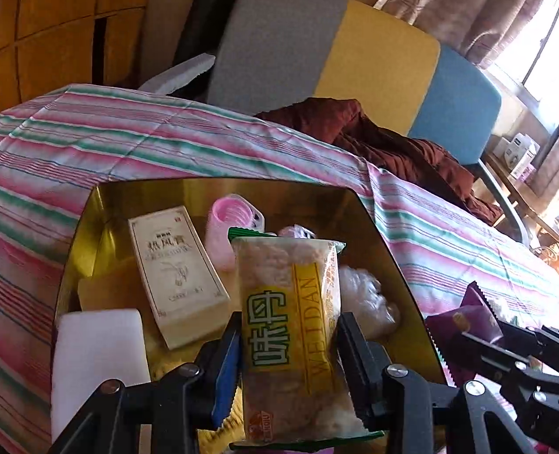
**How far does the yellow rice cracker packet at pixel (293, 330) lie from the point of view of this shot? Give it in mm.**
approximately 100 mm

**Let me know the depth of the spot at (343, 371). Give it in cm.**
approximately 9.5 cm

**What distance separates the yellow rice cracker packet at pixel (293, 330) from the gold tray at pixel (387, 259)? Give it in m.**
approximately 0.169 m

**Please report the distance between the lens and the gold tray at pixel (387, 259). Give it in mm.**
approximately 239 mm

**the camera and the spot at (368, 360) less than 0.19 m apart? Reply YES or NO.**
YES

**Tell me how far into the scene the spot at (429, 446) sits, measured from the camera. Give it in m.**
approximately 0.040 m

